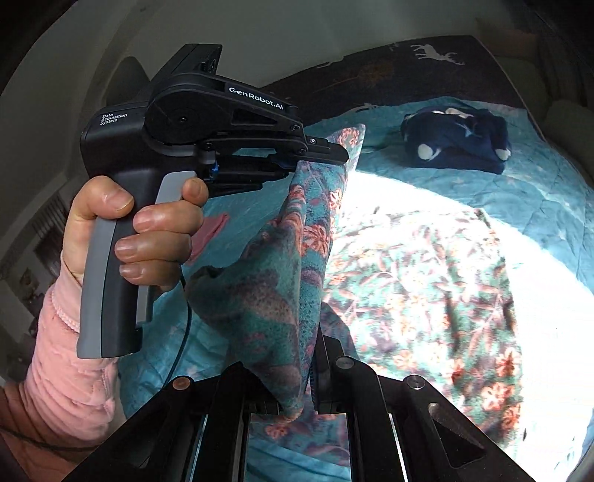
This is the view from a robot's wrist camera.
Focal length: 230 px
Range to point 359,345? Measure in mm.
179 millimeters

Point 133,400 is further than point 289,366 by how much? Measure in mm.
167 millimeters

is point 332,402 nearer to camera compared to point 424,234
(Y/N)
Y

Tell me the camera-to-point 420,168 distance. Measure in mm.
355 millimeters

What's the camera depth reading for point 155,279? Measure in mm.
104 millimeters

